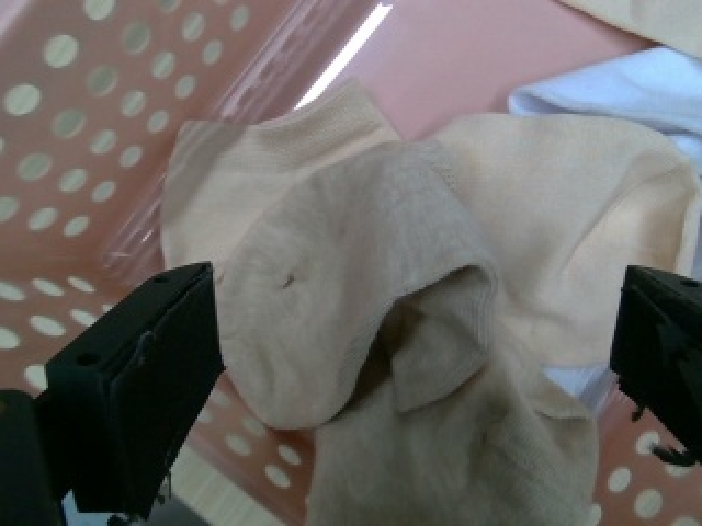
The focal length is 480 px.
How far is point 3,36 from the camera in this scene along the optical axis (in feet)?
0.349

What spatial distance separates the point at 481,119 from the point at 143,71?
0.105 metres

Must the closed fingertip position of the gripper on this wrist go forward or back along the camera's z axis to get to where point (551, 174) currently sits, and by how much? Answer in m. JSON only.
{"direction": "forward", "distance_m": 0.028}

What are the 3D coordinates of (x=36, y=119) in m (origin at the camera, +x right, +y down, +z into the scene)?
(-0.081, -0.037, 0.125)

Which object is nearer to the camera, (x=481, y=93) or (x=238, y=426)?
(x=238, y=426)

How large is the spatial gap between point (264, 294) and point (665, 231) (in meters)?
0.134

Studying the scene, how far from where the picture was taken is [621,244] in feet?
0.483

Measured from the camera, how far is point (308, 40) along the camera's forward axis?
7.00 inches

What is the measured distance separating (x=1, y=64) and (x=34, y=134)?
2.2 centimetres

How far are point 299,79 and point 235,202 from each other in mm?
52

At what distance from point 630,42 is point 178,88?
0.536 feet

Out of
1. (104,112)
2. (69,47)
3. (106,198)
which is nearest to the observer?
(69,47)

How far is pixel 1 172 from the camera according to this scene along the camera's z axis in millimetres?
127

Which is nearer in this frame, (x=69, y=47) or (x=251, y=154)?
(x=69, y=47)

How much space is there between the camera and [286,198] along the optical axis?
0.172m

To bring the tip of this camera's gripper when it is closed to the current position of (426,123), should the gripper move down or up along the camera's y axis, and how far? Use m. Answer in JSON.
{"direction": "up", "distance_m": 0.060}

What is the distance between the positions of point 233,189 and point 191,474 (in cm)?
9.4

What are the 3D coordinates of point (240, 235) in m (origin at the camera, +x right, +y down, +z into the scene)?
(-0.040, -0.010, 0.176)

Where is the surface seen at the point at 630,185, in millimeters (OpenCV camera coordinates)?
(86, -24, 142)

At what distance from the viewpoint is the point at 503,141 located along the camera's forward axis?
148 mm

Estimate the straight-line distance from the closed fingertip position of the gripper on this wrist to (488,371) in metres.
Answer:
0.031

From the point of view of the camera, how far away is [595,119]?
5.41 inches

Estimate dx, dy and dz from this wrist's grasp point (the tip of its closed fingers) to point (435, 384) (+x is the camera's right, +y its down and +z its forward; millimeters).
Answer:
(7, 24, 11)

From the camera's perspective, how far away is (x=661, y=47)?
6.47 inches

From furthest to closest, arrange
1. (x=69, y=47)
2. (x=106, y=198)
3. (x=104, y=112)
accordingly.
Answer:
(x=106, y=198)
(x=104, y=112)
(x=69, y=47)

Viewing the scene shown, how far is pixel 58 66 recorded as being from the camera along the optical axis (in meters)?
0.120
